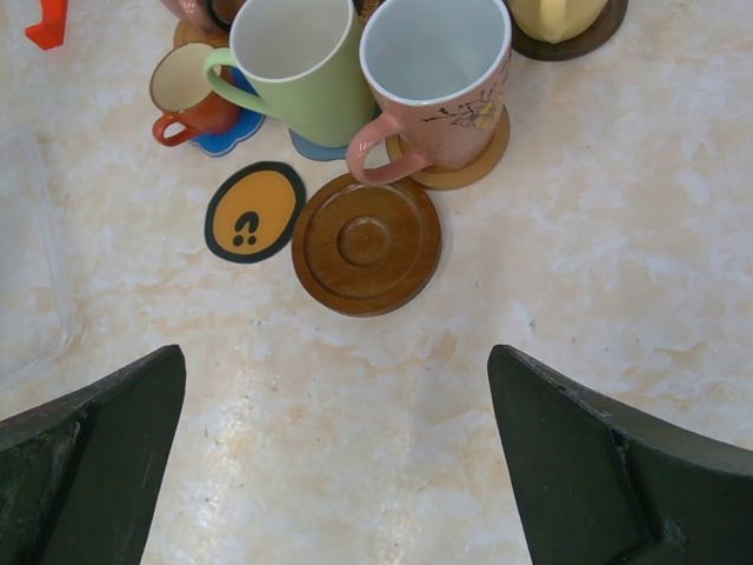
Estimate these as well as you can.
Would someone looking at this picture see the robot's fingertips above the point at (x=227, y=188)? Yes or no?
No.
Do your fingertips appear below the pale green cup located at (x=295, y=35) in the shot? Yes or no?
Yes.
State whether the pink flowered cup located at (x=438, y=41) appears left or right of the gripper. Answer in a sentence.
Compared with the jaws, the pink flowered cup located at (x=438, y=41) is off to the right.
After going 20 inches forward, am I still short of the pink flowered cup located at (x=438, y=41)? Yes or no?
no
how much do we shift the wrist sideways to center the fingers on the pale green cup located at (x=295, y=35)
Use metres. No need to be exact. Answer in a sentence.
The side offset from the fingertips to the pale green cup located at (x=295, y=35) works out to 0.03 metres to the left.
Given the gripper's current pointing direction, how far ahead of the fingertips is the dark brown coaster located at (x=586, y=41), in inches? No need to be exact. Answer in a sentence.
The approach depth from the fingertips to the dark brown coaster located at (x=586, y=41) is about 11 inches.
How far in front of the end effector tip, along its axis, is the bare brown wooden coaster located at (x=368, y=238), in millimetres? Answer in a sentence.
The forward distance from the fingertips along the gripper's pointing direction to the bare brown wooden coaster located at (x=368, y=238) is 183 millimetres.
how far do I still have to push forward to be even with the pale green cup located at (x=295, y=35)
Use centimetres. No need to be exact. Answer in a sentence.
The approach-axis offset between the TCP and the pale green cup located at (x=295, y=35) is 27 centimetres.
